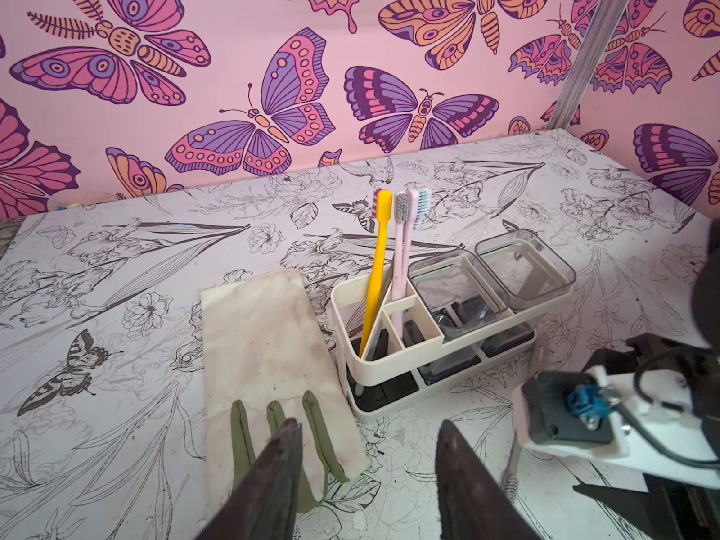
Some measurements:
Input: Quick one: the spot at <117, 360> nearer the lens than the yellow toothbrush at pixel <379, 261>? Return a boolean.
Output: False
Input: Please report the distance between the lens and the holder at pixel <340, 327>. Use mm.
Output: 240 millimeters.
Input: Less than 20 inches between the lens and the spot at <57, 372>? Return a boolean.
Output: True
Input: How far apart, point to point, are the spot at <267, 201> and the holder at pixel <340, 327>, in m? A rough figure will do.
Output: ~0.36 meters
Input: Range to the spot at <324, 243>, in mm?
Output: Maybe 467 millimeters.
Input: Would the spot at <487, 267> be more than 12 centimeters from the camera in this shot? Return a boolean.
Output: True
